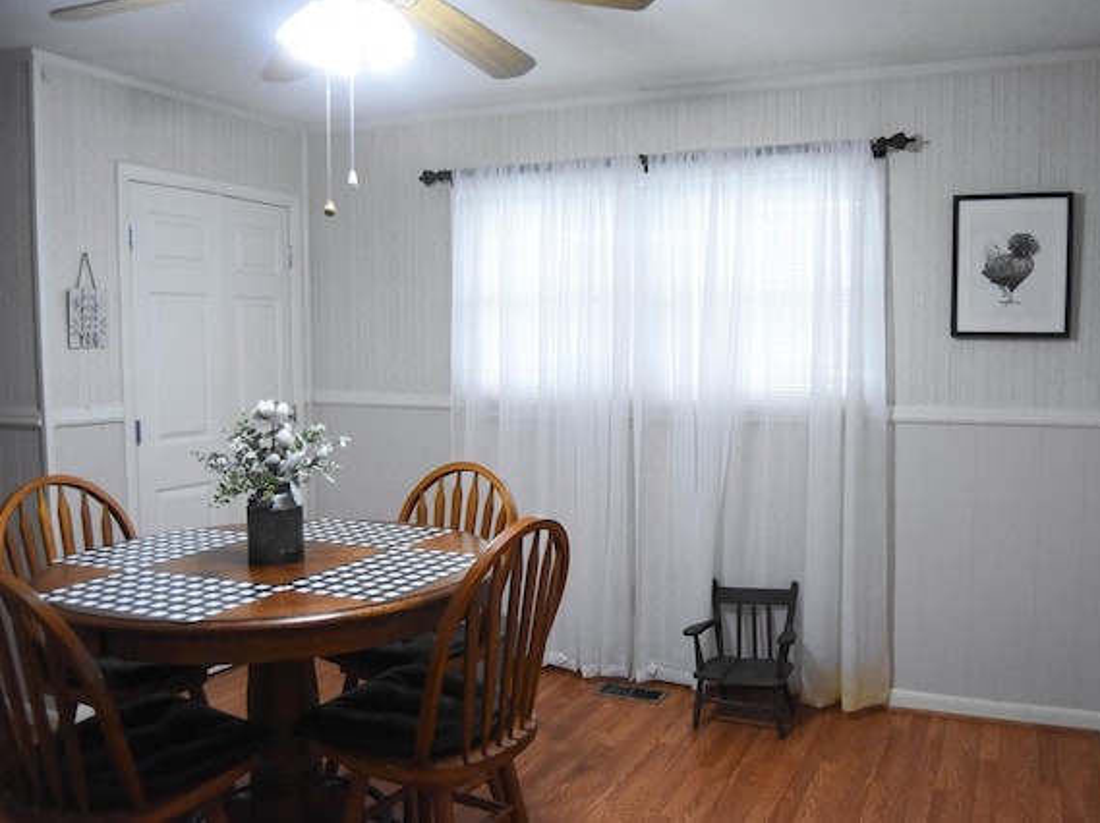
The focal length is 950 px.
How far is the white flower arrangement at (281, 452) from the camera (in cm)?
243.4
